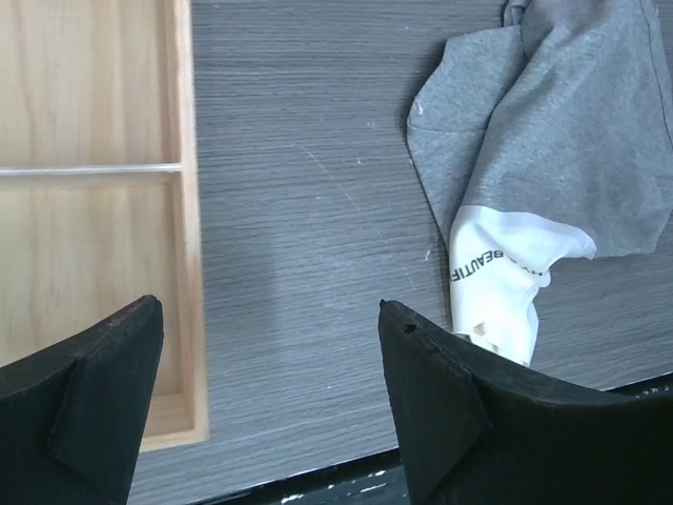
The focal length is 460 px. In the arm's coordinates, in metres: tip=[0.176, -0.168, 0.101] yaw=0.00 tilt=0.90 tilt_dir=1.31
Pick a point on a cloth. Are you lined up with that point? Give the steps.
Cloth: pixel (547, 144)
Spot straight below the gripper: (216, 287)
Error right in the picture ~ 0.215 m
Error up in the picture ~ 0.089 m
Picture right, in the arm's axes = (cos(yaw), sin(yaw)) = (cos(0.00), sin(0.00)) = (1.000, 0.000)
Picture up, in the arm's axes = (-sin(yaw), cos(yaw)) = (0.000, 1.000)
Move = error right * picture right + error up * picture up = 0.215 * (1.000, 0.000) + 0.089 * (0.000, 1.000) = (0.215, 0.089) m
New position = tip + move = (0.176, -0.168) + (0.215, 0.089) = (0.391, -0.079) m
Distance to move = sqrt(0.215**2 + 0.089**2) = 0.233 m
Lined up (within 0.02 m)? 0.233 >= 0.02, so no
